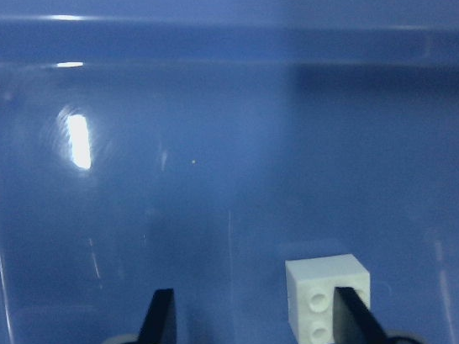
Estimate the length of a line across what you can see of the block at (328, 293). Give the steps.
Actual size ~ 3.6 cm
Edge pixels: (326, 258), (332, 343)
Size in the image = sqrt((332 - 326)**2 + (343 - 258)**2) = 85 px
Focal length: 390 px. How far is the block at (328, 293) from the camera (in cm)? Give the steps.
Depth = focal length * actual size / size in the image = 390 * 3.6 / 85 = 16.5 cm
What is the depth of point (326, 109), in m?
0.17
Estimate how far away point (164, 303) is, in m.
0.14
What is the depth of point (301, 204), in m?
0.18
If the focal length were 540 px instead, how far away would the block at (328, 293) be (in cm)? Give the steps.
Depth = focal length * actual size / size in the image = 540 * 3.6 / 85 = 22.9 cm
